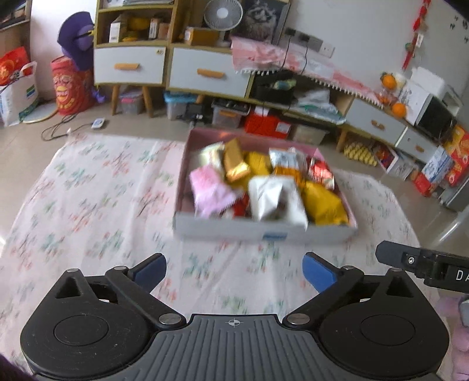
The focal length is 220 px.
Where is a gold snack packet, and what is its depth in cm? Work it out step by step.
Location: (236, 168)
Edge pixels: (224, 164), (242, 156)
Size in pixels = sqrt((242 - 224)**2 + (164 - 156)**2) = 20 px
Physical size ~ 2.9 cm
Depth = focal length * physical size / size in pixels = 220 * 2.9 / 20 = 31.9 cm
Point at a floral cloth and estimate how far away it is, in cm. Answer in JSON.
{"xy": [100, 209], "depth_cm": 26.0}
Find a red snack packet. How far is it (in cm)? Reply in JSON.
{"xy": [319, 172], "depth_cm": 31.9}
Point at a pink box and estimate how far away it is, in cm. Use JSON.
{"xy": [188, 225], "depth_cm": 24.4}
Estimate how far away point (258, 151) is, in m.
0.396
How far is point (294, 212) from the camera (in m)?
0.252
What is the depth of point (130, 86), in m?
0.929
